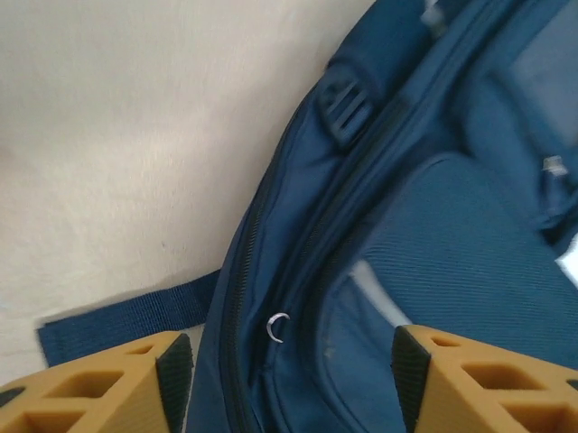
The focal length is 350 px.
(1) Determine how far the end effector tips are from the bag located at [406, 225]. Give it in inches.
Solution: Distance is 4.0 inches.
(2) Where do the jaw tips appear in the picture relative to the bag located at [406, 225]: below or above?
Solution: In the picture, the jaw tips are below the bag located at [406, 225].
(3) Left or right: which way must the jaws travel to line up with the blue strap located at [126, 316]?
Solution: Should be left.
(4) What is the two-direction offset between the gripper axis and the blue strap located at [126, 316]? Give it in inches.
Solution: You'd move 3.2 inches left and 2.0 inches down.
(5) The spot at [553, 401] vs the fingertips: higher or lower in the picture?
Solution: The spot at [553, 401] is lower in the picture.
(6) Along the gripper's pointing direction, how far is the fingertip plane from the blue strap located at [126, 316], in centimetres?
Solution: The blue strap located at [126, 316]: 6.6 centimetres.
